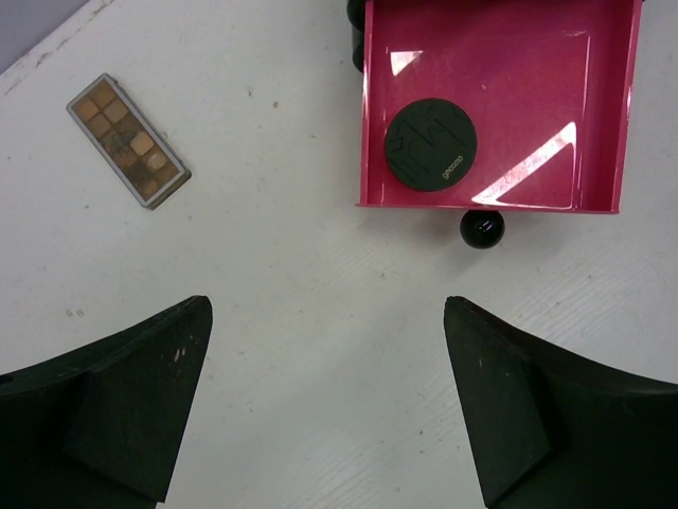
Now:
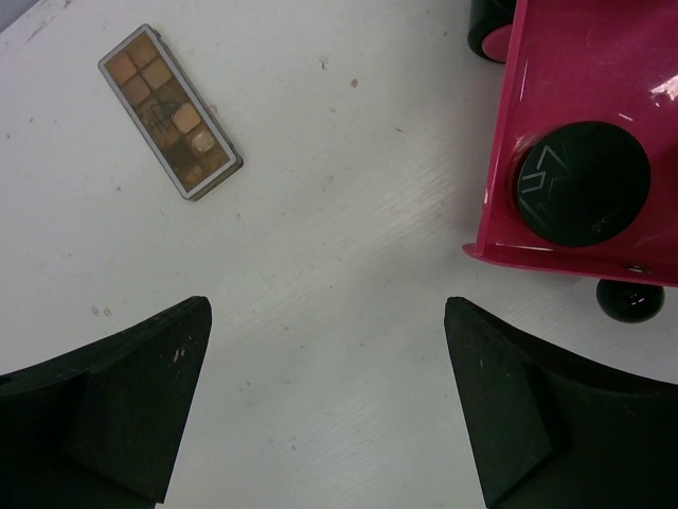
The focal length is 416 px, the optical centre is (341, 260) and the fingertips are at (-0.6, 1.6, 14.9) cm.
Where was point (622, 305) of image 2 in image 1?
[478, 235]
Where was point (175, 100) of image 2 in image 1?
[131, 130]
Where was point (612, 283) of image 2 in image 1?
[467, 218]
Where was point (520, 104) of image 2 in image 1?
[379, 92]
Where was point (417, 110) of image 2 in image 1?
[326, 120]
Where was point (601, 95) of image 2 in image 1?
[435, 81]
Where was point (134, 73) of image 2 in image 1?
[96, 112]
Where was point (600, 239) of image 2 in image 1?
[450, 183]
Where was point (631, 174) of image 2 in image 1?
[461, 132]
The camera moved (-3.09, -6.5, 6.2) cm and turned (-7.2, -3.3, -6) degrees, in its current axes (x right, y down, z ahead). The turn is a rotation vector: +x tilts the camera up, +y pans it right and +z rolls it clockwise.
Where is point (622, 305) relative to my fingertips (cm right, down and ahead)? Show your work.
Same point in image 1: (478, 235)
Lens distortion: small
Corrected for the turn = (478, 235) rotated by (7.2, 3.3, 6) degrees = (512, 197)
Parallax in x = 512 − 622 = -110 px
Pixels from centre = 512 − 341 = 171 px
Depth = (focal length × move right − pixels from centre × move ahead) / parallax = (416 × (-3.09) − 171 × 6.2) / (-110) = (-1285.44 − 1060.2) / (-110) = -2345.64 / (-110) = 21.3 cm
Right of the camera ≈ 14.6 cm
Down from the camera ≈ 2.4 cm
Offset = (right, down, depth) − fingertips = (14.6, 2.4, 21.3) − (-0.6, 1.6, 14.9) = (15.2, 0.8, 6.4) cm
Would closing now pinch that exact spot? no
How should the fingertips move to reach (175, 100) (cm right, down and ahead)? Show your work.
Same point in image 1: (131, 130)
Lens distortion: small
Corrected for the turn = (131, 130) rotated by (7.2, 3.3, 6) degrees = (168, 53)
Parallax in y = 53 − 100 = -47 px
Pixels from centre = 53 − 260 = -207 px
Depth = (focal length × move down − pixels from centre × move ahead) / parallax = (416 × (-6.5) − (-207) × 6.2) / (-47) = (-2704 − (-1283.4)) / (-47) = -1420.6 / (-47) = 30.2 cm
Right of the camera ≈ -12.2 cm
Down from the camera ≈ -11.8 cm
Offset = (right, down, depth) − fingertips = (-12.2, -11.8, 30.2) − (-0.6, 1.6, 14.9) = (-11.6, -13.4, 15.3) cm
Would closing now pinch that exact spot? no
